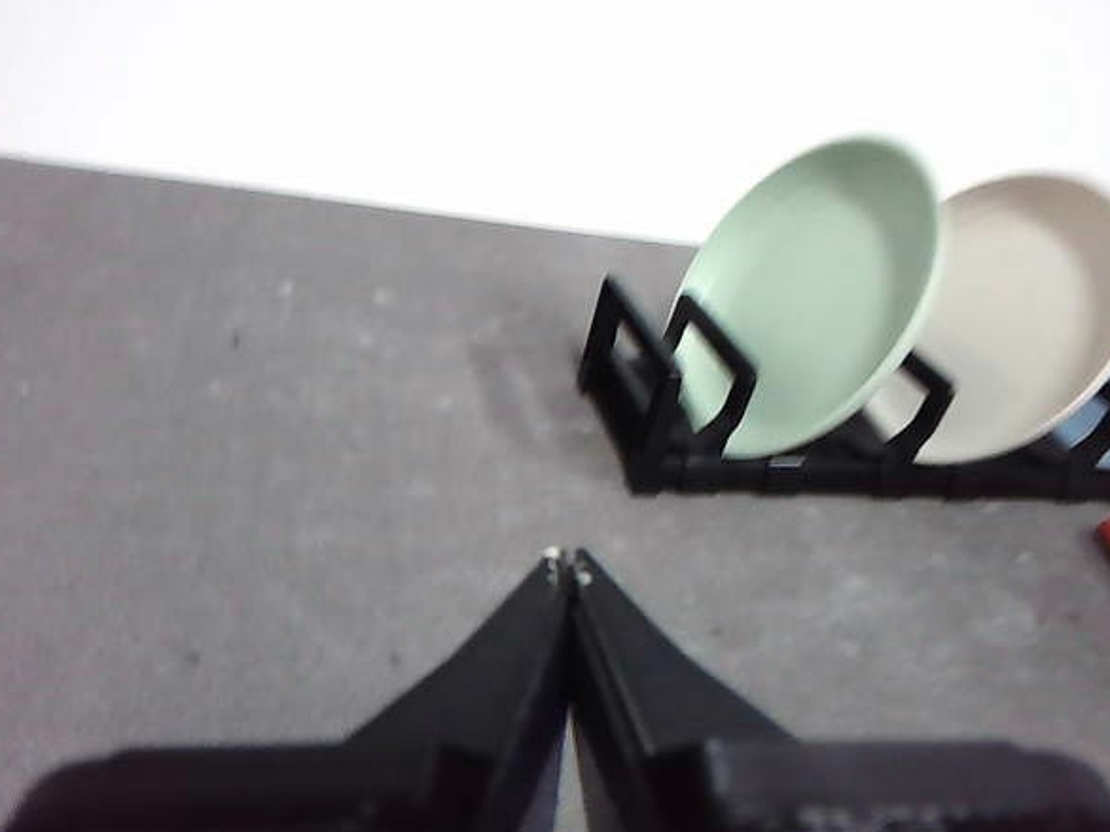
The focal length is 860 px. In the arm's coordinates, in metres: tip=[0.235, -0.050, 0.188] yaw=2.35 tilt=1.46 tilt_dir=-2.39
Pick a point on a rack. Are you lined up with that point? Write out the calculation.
Rack: pixel (705, 446)
Where the gripper would land if it went straight down: below the picture
Offset right in the picture ≈ 0.110 m
Offset up in the picture ≈ 0.314 m
Picture right, in the arm's axes = (cos(yaw), sin(yaw)) = (cos(2.35), sin(2.35)) = (-0.703, 0.711)
Picture up, in the arm's axes = (-sin(yaw), cos(yaw)) = (-0.711, -0.703)
Move = offset right * picture right + offset up * picture up = 0.110 * (-0.703, 0.711) + 0.314 * (-0.711, -0.703) = (-0.301, -0.143) m
New position = tip + move = (0.235, -0.050) + (-0.301, -0.143) = (-0.066, -0.193) m
Length of the move = sqrt((-0.301)^2 + (-0.143)^2) = 0.333 m
Lined up (within 0.02 m)? 0.333 >= 0.02, so no
